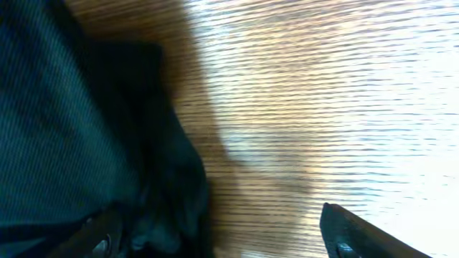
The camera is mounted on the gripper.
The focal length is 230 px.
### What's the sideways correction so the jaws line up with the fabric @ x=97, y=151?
left 0.045 m

